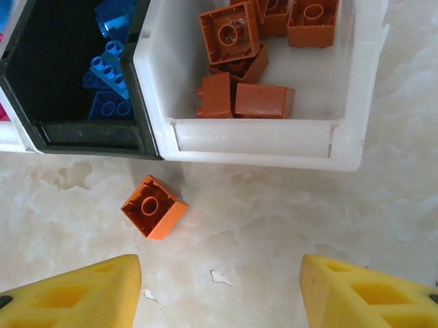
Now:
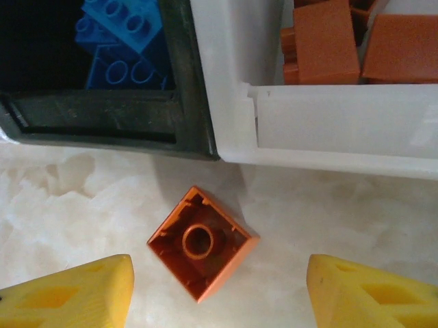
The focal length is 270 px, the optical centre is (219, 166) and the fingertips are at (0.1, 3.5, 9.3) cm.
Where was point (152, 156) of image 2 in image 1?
[128, 160]
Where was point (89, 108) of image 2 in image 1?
[89, 130]
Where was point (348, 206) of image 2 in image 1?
[239, 187]
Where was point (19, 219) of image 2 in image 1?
[38, 206]
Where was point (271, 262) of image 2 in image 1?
[196, 221]
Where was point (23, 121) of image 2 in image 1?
[48, 138]
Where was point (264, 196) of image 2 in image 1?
[194, 182]
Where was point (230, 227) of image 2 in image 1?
[167, 196]
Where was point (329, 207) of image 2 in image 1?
[229, 188]
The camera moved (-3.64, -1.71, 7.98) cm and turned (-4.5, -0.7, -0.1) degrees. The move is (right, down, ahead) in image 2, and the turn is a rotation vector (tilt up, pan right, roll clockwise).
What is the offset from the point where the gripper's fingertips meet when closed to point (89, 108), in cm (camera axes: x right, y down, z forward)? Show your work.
In image 1: (89, 130)
Lens distortion: small
With the camera's turn undone = (89, 130) rotated by (4.5, 0.7, 0.1) degrees = (91, 108)
Shift in x = 91 - 89 = 2 px, too small to triangulate
Depth: about 11.3 cm
Right of the camera = (x - centre x) * depth / focal length = (89 - 219) * 11.3 / 270 = -5.4 cm
Down from the camera = (y - centre y) * depth / focal length = (108 - 166) * 11.3 / 270 = -2.4 cm
From the fingertips = (right, down, depth) - fingertips = (-5.4, -2.4, 11.3) - (0.1, 3.5, 9.3) = (-5.5, -5.9, 2.0) cm
Is that point where the fingertips would close? no
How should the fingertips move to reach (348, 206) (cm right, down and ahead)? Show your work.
In image 1: (239, 187)
Lens distortion: small
With the camera's turn undone = (239, 187) rotated by (4.5, 0.7, 0.1) degrees = (242, 166)
Shift in x = 242 - 348 = -106 px
Pixels from centre = 242 - 219 = 23 px
Depth = (focal length * move right - pixels from centre * move ahead) / shift = (270 * (-3.64) - 23 * 7.98) / (-106) = (-982.8 - 183.54) / (-106) = -1166.34 / (-106) = 11.0 cm
Right of the camera = (x - centre x) * depth / focal length = (348 - 219) * 11.0 / 270 = 5.3 cm
Down from the camera = (y - centre y) * depth / focal length = (206 - 166) * 11.0 / 270 = 1.6 cm
From the fingertips = (right, down, depth) - fingertips = (5.3, 1.6, 11.0) - (0.1, 3.5, 9.3) = (5.2, -1.9, 1.7) cm
Is that point where the fingertips would close? no
